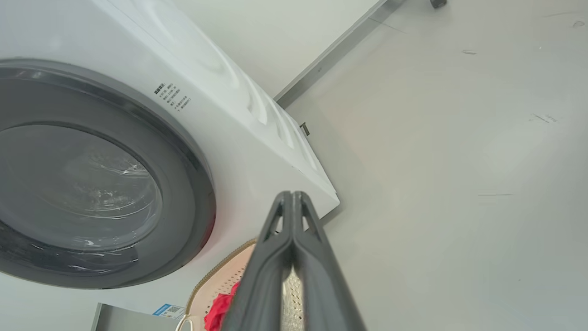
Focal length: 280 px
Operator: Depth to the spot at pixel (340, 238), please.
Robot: Maybe 0.629 m.
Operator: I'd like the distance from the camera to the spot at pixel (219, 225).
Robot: Estimated at 0.546 m.
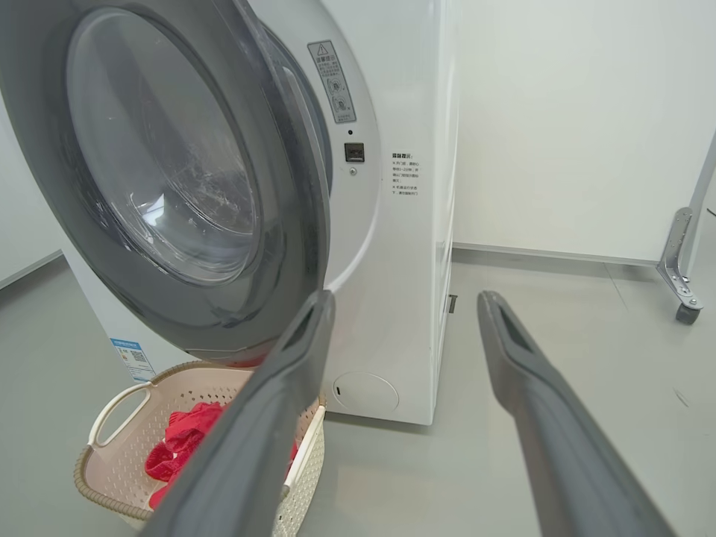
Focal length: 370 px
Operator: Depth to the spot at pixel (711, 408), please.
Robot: Maybe 0.573 m.
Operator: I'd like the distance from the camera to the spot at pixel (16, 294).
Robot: Estimated at 1.125 m.
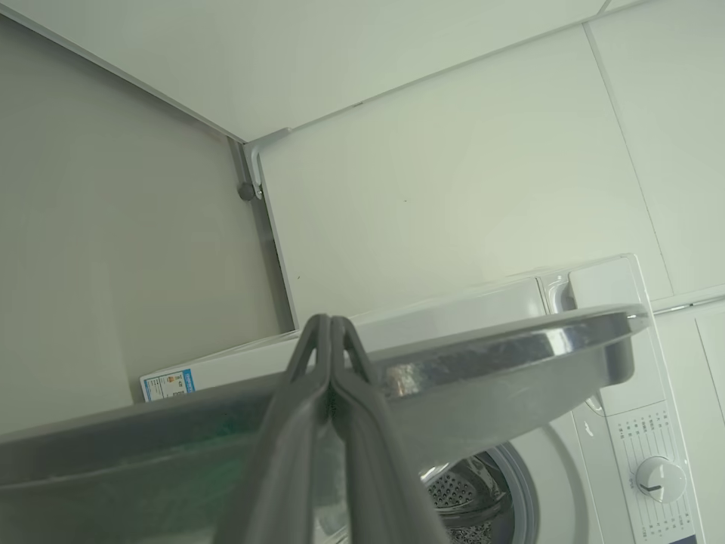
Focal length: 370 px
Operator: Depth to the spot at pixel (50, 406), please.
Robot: Maybe 0.487 m.
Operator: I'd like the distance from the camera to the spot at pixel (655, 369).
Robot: Estimated at 0.420 m.
